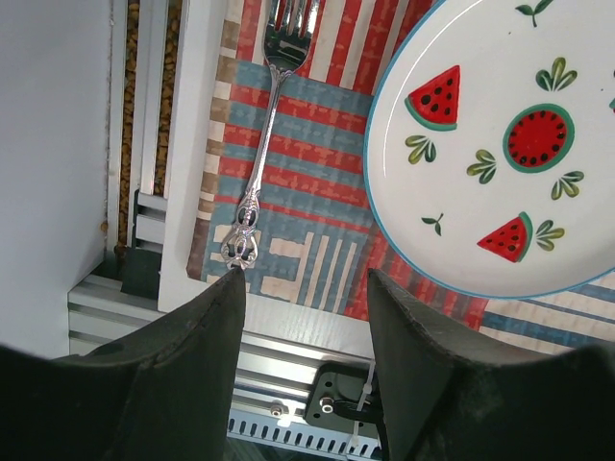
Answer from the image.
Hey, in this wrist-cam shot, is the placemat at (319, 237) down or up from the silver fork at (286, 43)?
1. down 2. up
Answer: 1. down
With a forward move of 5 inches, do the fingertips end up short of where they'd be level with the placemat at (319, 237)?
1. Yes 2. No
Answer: 2. No
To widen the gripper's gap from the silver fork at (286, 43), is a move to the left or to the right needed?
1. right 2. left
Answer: 1. right
